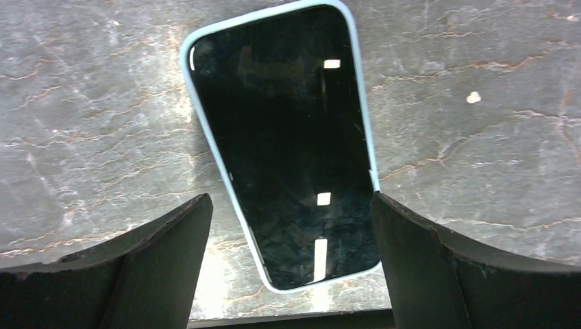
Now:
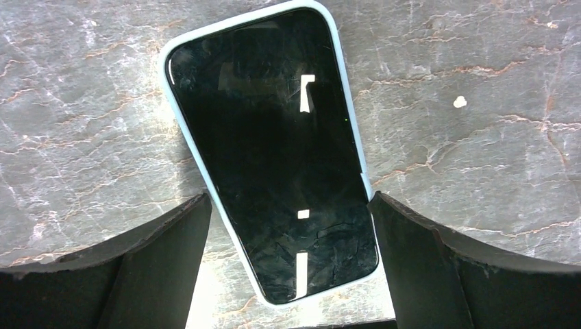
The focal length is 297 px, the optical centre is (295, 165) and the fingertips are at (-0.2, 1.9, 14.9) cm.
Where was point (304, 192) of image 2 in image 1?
[313, 185]
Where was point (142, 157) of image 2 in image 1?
[162, 150]
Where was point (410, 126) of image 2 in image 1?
[422, 121]
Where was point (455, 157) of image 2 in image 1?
[466, 152]
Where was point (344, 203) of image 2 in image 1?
[351, 197]
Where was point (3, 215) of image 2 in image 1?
[36, 203]
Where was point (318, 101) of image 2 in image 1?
[332, 97]
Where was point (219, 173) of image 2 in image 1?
[233, 162]
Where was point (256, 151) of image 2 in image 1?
[269, 142]
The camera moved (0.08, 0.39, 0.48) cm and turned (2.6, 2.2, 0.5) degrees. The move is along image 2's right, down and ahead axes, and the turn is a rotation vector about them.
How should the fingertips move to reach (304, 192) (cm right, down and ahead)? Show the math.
In image 1: (313, 185)
Lens distortion: small
Without the rotation = (313, 185) rotated by (-2.6, -2.2, -0.5) degrees = (302, 198)
Disparity in y = 198 − 192 = 6 px, too small to triangulate
Depth ≈ 15.3 cm
Right of the camera = (x − centre x) × depth / focal length = (304 − 295) × 15.3 / 297 = 0.5 cm
Down from the camera = (y − centre y) × depth / focal length = (192 − 165) × 15.3 / 297 = 1.4 cm
From the fingertips = (right, down, depth) − fingertips = (0.5, 1.4, 15.3) − (-0.2, 1.9, 14.9) = (0.7, -0.5, 0.4) cm
Between the fingers? maybe
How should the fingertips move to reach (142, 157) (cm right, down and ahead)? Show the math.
In image 1: (162, 150)
Lens distortion: small
Without the rotation = (162, 150) rotated by (-2.6, -2.2, -0.5) degrees = (148, 165)
Disparity in y = 165 − 157 = 8 px, too small to triangulate
Depth ≈ 14.2 cm
Right of the camera = (x − centre x) × depth / focal length = (142 − 295) × 14.2 / 297 = -7.3 cm
Down from the camera = (y − centre y) × depth / focal length = (157 − 165) × 14.2 / 297 = -0.4 cm
From the fingertips = (right, down, depth) − fingertips = (-7.3, -0.4, 14.2) − (-0.2, 1.9, 14.9) = (-7.1, -2.3, -0.7) cm
Between the fingers? no
